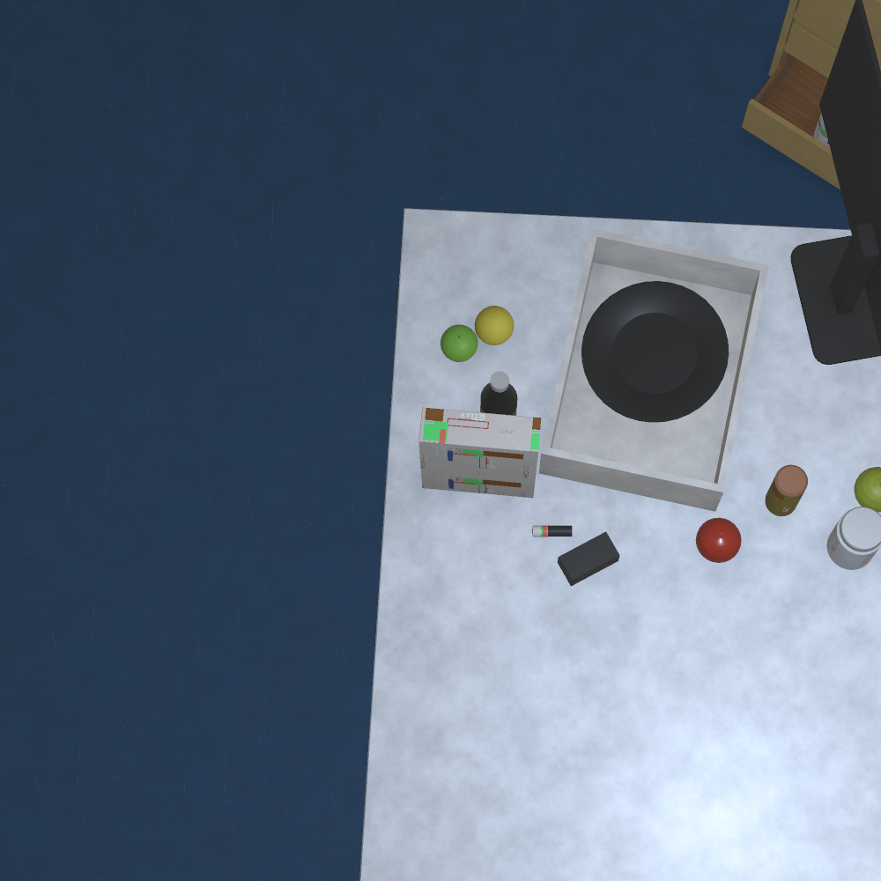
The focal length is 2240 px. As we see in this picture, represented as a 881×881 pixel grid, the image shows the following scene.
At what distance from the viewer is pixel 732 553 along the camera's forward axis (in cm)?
364.0

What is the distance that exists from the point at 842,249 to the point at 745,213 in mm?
897

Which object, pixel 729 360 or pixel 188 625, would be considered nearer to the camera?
pixel 729 360

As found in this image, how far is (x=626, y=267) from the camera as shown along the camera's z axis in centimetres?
382.5

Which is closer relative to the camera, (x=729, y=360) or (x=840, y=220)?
(x=729, y=360)

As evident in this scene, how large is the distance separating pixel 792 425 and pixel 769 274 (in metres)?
0.27

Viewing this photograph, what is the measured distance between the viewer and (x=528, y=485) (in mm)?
3652

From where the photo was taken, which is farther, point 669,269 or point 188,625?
point 188,625

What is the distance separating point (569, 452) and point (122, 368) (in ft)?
4.41

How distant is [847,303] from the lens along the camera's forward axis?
3748mm

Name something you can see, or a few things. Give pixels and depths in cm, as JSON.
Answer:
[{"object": "battery", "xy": [552, 530], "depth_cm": 368.7}, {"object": "box", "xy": [478, 452], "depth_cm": 349.3}]

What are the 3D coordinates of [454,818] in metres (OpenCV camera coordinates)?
(0.022, 0.604, 3.572)

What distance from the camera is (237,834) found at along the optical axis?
14.290ft

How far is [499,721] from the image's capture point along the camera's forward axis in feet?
11.86

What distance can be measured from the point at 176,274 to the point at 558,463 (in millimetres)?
1333

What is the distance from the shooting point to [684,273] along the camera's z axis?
379.2 cm

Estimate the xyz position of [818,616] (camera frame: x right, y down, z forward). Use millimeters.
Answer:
(618, 288, 3659)

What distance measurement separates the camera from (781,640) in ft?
11.97
